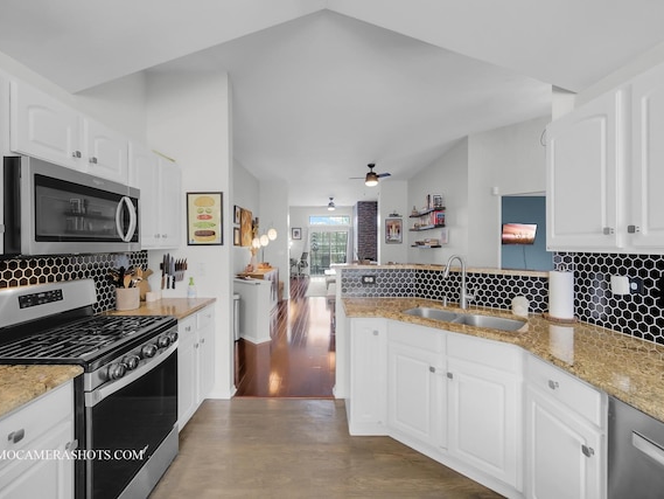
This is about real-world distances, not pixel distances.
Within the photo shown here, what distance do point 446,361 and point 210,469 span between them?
1.59m

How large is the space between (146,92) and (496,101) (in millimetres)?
3532

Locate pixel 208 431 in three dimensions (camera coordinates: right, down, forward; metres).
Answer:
(-0.92, 1.35, 2.20)

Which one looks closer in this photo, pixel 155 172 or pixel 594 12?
pixel 594 12

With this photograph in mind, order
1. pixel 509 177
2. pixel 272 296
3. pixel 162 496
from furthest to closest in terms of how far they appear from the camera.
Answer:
pixel 272 296 → pixel 509 177 → pixel 162 496

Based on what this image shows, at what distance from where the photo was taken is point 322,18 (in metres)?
2.10

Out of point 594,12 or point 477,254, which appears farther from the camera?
point 477,254

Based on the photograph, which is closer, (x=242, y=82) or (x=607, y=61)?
(x=607, y=61)

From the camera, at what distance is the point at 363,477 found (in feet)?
5.98

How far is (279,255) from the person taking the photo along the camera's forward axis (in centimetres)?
752

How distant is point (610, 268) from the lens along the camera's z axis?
1769mm

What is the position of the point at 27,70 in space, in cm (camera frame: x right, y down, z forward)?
(-172, -101, 163)

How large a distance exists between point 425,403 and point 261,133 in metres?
3.72

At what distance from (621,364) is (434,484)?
3.86 ft

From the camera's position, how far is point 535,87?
3068 mm

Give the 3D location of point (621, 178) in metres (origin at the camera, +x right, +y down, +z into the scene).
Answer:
(1.21, -0.30, 1.33)

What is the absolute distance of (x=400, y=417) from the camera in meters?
2.09

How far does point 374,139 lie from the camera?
4467mm

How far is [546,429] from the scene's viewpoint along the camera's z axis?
55.1 inches

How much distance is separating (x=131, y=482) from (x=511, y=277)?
2.58 meters

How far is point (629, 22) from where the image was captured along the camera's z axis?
1.36m

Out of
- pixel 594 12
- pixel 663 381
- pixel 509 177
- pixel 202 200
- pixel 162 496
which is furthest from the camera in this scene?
pixel 509 177

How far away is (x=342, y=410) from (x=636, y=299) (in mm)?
2034
